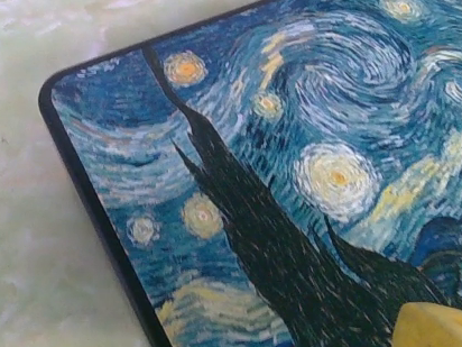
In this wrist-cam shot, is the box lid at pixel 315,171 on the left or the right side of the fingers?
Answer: Right.
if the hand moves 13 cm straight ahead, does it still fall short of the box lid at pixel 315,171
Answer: No.
